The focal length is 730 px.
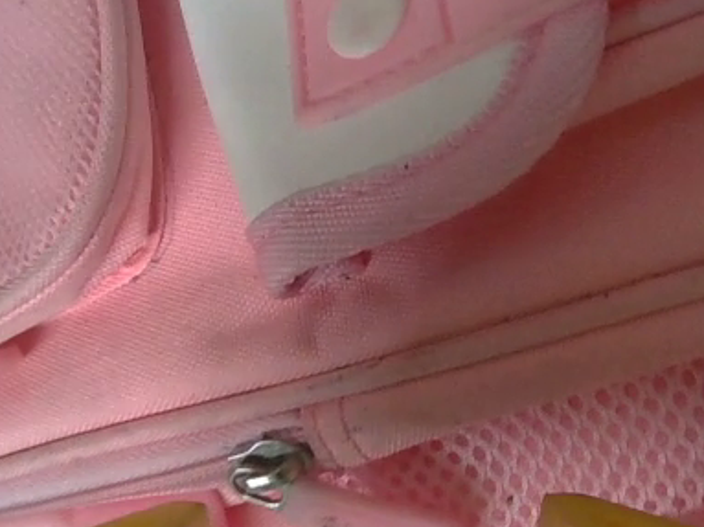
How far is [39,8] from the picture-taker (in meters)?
0.131

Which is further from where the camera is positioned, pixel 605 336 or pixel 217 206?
pixel 217 206

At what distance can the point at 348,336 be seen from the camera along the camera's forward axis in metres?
0.112

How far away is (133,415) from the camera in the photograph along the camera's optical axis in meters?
0.126

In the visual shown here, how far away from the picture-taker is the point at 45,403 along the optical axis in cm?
13.2

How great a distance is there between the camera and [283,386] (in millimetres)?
115

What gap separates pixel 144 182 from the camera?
12.3cm

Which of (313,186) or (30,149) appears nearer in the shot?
(313,186)

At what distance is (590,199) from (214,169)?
0.198ft

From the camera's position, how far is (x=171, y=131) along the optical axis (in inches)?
4.92

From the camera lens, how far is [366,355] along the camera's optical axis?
111 mm

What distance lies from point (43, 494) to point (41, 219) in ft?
0.174

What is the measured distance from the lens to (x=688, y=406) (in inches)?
3.99

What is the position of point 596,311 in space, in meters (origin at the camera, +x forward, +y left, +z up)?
(0.098, -0.033, -0.006)

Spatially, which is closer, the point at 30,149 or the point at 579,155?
the point at 579,155

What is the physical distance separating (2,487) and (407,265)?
9.3 centimetres

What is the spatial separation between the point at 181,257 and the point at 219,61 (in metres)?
0.034

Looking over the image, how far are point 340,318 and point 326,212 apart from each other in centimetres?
1.9

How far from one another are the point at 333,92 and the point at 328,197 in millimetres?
15

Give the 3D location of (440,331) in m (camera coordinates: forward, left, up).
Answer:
(0.107, -0.013, -0.010)

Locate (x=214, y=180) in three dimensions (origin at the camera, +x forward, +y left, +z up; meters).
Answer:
(0.121, 0.023, 0.014)
